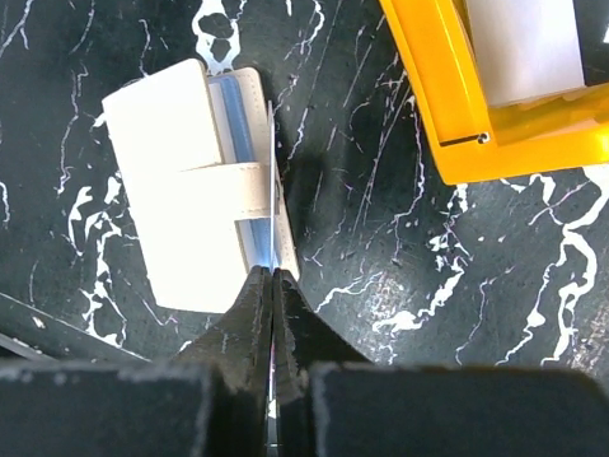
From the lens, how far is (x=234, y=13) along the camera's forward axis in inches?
8.76

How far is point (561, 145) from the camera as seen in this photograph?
14.3 cm

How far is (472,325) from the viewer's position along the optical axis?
232 millimetres

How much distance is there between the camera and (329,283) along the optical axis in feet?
0.80

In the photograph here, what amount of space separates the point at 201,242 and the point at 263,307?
0.10 m

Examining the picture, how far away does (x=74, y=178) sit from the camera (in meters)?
0.26

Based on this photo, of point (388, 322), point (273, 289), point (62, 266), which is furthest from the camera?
point (62, 266)

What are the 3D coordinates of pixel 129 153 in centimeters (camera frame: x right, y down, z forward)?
(-8.1, -3.5, 22.5)

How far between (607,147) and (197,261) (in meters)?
0.15

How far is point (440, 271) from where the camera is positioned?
0.23m

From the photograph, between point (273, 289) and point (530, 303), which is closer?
point (273, 289)

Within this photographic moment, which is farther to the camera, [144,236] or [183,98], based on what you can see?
[144,236]

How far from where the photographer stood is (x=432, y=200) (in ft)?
0.73

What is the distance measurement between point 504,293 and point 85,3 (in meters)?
0.24

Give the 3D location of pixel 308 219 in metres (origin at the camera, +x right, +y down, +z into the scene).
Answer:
(0.002, -0.004, 0.237)

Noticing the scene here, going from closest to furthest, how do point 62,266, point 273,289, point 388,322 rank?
1. point 273,289
2. point 388,322
3. point 62,266

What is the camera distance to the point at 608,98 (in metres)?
0.17

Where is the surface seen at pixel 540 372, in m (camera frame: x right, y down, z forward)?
(0.017, 0.010, 0.036)

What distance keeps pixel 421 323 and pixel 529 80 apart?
0.12 m

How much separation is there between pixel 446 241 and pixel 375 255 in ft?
0.11

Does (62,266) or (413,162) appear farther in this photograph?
(62,266)

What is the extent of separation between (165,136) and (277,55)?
6.3 cm

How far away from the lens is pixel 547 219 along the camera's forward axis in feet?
0.70
